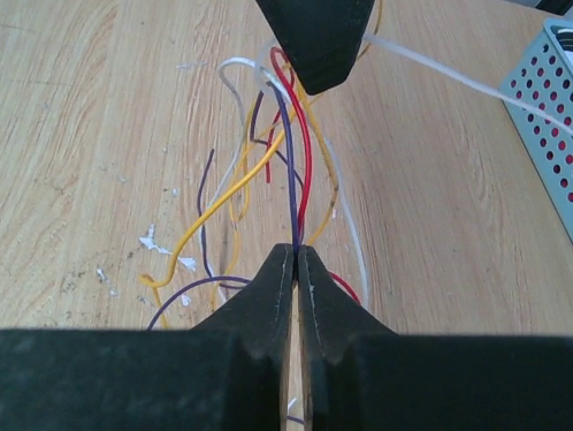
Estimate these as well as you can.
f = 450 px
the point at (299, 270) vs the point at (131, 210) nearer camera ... The point at (299, 270).
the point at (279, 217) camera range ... 32.1 centimetres.
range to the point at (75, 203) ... 28.6 centimetres.
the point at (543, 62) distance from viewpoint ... 40.7 centimetres.
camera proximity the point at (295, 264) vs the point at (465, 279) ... The point at (295, 264).
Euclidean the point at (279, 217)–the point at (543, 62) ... 29.9 centimetres.
